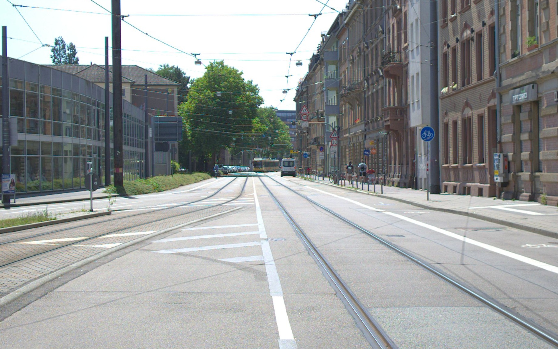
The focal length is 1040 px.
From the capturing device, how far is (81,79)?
6395cm

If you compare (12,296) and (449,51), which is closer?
(12,296)

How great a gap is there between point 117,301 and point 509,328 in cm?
432

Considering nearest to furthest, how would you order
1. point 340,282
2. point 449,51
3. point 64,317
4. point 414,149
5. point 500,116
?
point 64,317, point 340,282, point 500,116, point 449,51, point 414,149

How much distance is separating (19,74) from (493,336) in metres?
47.7

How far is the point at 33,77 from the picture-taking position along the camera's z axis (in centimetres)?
5570

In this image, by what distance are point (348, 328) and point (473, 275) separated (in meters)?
4.80

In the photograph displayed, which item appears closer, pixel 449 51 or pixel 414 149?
pixel 449 51

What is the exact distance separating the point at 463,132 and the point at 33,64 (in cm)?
2328

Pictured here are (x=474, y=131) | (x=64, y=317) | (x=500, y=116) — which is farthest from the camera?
(x=474, y=131)

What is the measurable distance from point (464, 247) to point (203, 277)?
6.87m

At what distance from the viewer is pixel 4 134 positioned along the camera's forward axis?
5231cm

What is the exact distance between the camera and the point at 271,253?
17853 millimetres

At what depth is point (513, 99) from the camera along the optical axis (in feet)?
124

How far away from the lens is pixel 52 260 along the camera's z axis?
1645 cm

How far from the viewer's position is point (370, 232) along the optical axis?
23004mm

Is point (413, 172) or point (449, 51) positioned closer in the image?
point (449, 51)

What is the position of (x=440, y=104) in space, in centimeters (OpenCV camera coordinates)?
(741, -319, 4799)

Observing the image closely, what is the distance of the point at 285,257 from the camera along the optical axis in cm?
1689

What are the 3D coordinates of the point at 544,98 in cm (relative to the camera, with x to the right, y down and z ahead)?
(848, -241, 3339)

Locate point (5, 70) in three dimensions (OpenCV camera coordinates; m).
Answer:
(-13.71, -5.17, 52.39)

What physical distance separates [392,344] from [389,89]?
65247 millimetres

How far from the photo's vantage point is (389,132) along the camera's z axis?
225 ft
